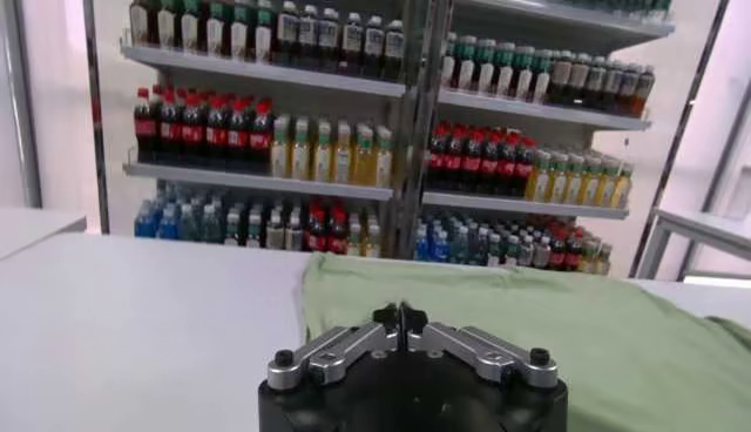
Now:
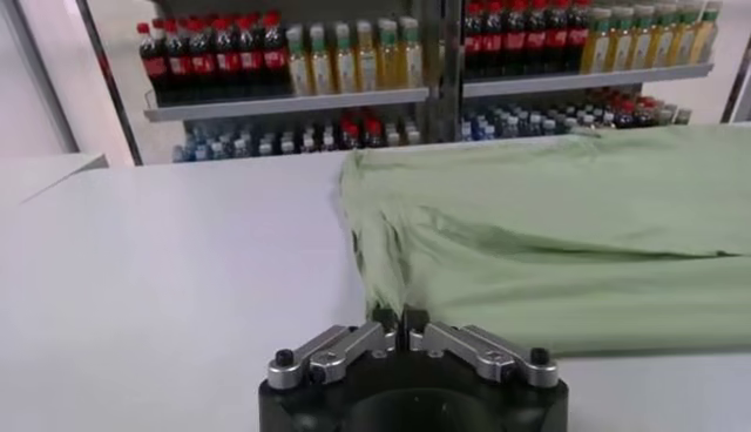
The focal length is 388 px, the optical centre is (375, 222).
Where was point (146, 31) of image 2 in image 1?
[145, 95]
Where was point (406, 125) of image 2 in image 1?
[369, 217]
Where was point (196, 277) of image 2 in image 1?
[163, 356]
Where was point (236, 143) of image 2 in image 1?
[206, 208]
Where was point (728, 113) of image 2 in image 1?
[640, 251]
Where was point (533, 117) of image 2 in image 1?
[481, 230]
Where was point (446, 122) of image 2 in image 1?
[405, 221]
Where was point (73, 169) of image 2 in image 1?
[55, 227]
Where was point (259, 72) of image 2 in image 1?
[242, 149]
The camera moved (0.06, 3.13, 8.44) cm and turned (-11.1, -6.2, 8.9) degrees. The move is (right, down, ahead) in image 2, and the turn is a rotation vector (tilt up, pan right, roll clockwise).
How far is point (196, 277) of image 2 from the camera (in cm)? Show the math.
Match in image 1: (163, 356)
Lens distortion: small
Corrected for the turn = (163, 356) rotated by (11.1, 6.2, -8.9) degrees = (239, 297)
Parallax in x = 239 - 196 = 43 px
Pixels from centre = 239 - 375 = -136 px
Depth = (focal length * move right - pixels from centre * move ahead) / parallax = (388 * 0.06 - (-136) * 8.44) / 43 = (23.28 - (-1147.84)) / 43 = 1171.12 / 43 = 27.2 cm
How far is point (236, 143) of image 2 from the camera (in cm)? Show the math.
Match in image 1: (206, 208)
Lens distortion: small
Corrected for the turn = (206, 208) rotated by (11.1, 6.2, -8.9) degrees = (245, 157)
Parallax in y = 157 - 143 = 14 px
Pixels from centre = 157 - 222 = -65 px
Depth = (focal length * move down - pixels from centre * move ahead) / parallax = (388 * 3.13 - (-65) * 8.44) / 14 = (1214.44 - (-548.6)) / 14 = 1763.04 / 14 = 125.9 cm
